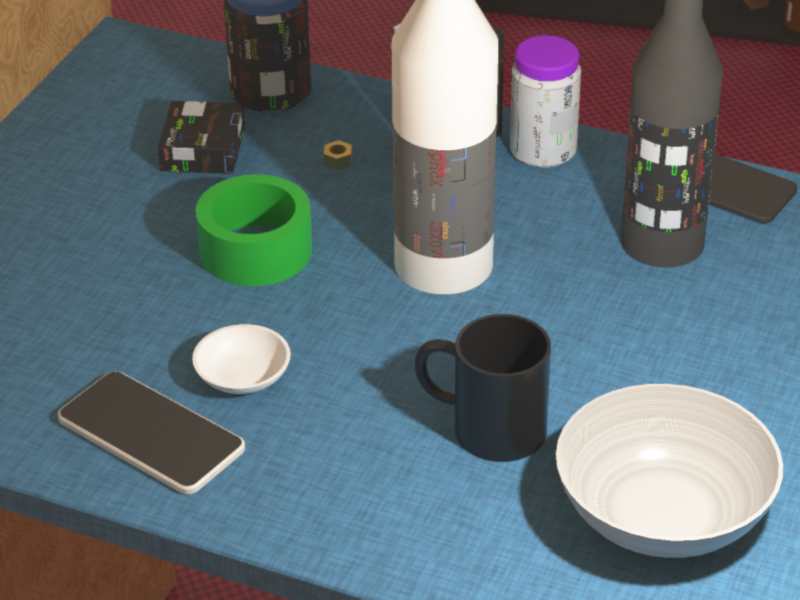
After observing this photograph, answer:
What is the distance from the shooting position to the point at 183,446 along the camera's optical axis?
1.677 metres

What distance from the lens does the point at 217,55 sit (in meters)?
2.136

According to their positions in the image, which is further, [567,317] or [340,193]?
[340,193]

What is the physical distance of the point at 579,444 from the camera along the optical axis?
1632 millimetres

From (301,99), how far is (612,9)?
1874 millimetres

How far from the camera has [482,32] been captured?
5.569ft

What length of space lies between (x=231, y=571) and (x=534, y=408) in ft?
0.882

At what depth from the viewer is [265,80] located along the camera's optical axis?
202.5 centimetres

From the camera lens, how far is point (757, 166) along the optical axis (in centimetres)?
197.9

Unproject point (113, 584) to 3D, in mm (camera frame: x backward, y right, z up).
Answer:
(-2576, -353, -351)

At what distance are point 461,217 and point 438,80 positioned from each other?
14.2 cm

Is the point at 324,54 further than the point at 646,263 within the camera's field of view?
Yes

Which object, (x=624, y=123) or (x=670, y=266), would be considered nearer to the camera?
(x=670, y=266)

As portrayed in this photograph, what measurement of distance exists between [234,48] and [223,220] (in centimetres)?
21.2

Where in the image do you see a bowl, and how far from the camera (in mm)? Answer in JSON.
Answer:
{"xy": [668, 469], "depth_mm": 1655}

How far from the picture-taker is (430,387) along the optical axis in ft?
5.558

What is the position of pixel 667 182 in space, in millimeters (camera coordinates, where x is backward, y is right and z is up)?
(-1802, 231, 101)

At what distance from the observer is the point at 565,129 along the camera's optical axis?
1.951 metres
